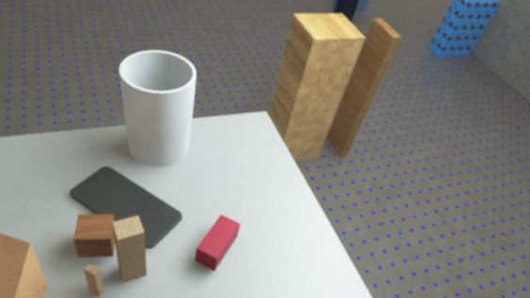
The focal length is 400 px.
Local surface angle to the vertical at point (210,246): 90°
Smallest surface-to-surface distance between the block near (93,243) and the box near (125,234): 0.018 meters
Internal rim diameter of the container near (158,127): 0.101 meters
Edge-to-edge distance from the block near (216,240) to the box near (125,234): 0.067 meters
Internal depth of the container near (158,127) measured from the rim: 0.146 meters
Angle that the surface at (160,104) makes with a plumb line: 1°
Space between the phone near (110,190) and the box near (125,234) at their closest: 0.018 meters
